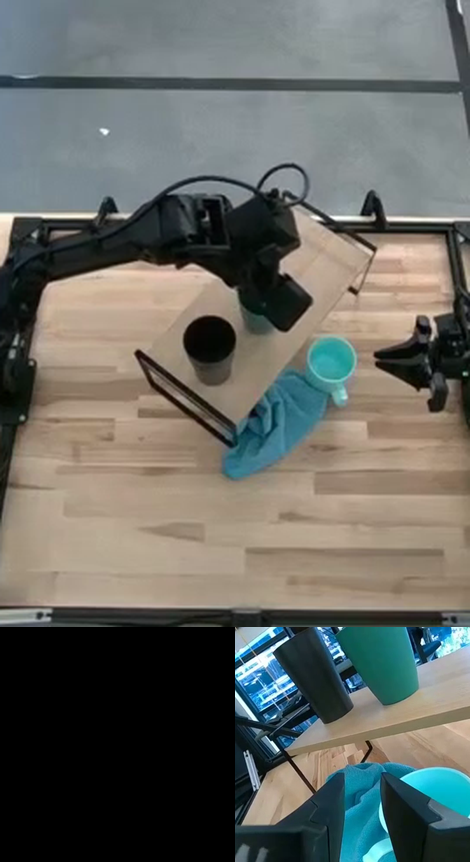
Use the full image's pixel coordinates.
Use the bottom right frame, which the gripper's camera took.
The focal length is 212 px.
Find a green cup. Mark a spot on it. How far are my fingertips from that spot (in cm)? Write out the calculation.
Where the fingertips would meet: at (365, 780), depth ≈ 10.9 cm
Green cup: at (381, 661), depth ≈ 24.1 cm
Forward = object depth - fingertip depth = 24.1 - 10.9 = 13.2 cm
Right of the fingertips ≈ 3.1 cm
Down from the fingertips ≈ -11.4 cm
Straight-line distance = sqrt(forward^2 + right^2 + down^2) = sqrt(13.2^2 + 3.1^2 + (-11.4)^2) = 17.7 cm
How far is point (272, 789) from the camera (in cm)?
62.4
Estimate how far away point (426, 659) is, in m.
3.053
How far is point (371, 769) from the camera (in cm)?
35.3
